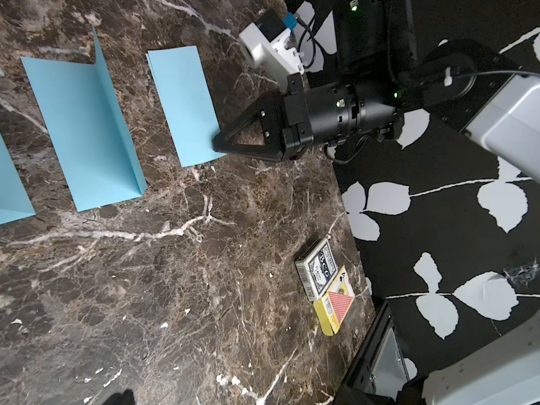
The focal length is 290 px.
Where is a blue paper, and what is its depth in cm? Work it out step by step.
Pixel: (180, 83)
Endpoints: (164, 110), (210, 97)
Span in the image = √((210 − 164)² + (110 − 97)²) = 48 px
Physical span ≈ 5.7 cm
Depth = focal length × physical span / span in the image = 290 × 5.7 / 48 = 34.4 cm
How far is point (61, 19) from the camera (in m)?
0.252
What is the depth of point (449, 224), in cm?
60.3
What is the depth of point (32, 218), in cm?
21.2
